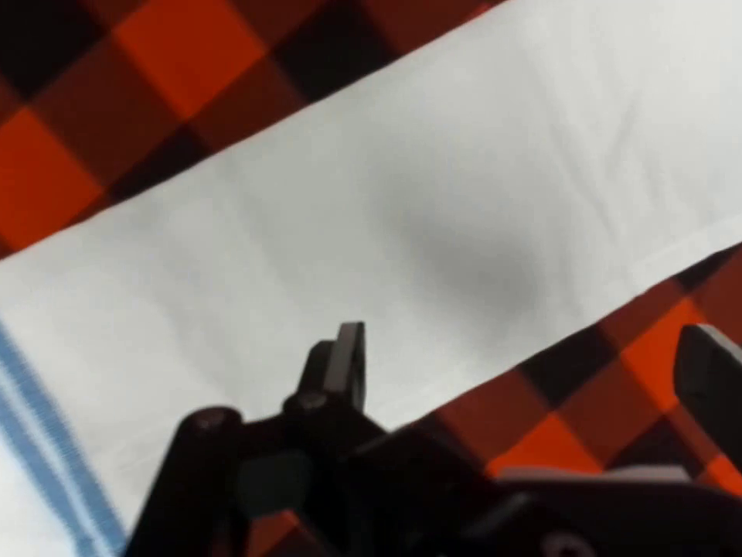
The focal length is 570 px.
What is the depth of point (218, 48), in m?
0.219
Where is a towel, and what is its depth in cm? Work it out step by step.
Position in the image: (348, 209)
Edges: (320, 101), (467, 390)
Apparent size = sqrt((467 - 320)^2 + (390 - 101)^2) = 324 px
True size ≈ 14.1 cm
Depth = focal length * true size / apparent size = 570 * 14.1 / 324 = 24.8 cm
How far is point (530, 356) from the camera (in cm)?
26.2
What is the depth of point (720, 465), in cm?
28.7
